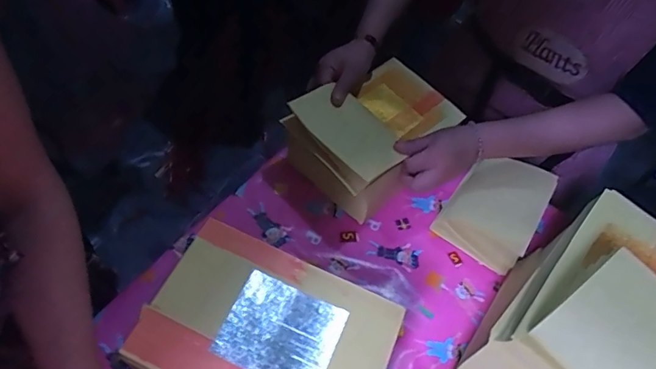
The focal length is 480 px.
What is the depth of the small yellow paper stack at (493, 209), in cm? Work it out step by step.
Opposite edges: (529, 164), (469, 256)
Real size ≈ 16.0 cm
Size in the image = sqrt((529 - 469)^2 + (256 - 164)^2) = 110 px
Distance from the camera = focal length * real size / size in the image = 480 * 16.0 / 110 = 69.8 cm
